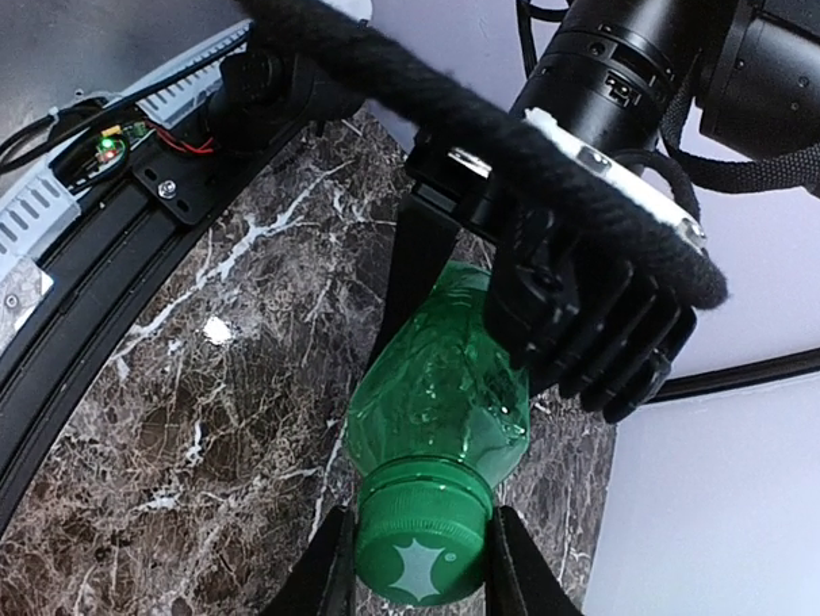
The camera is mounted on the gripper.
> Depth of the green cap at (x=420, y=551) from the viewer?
82 mm.
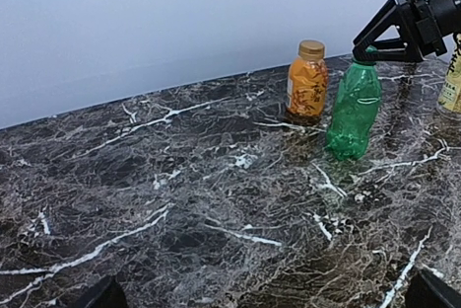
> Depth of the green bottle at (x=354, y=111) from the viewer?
417 mm.
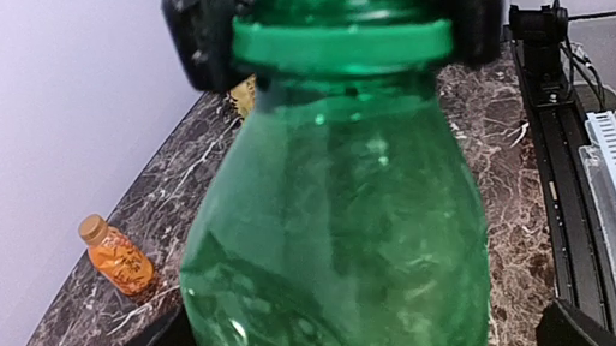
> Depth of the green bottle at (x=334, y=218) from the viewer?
61 mm.
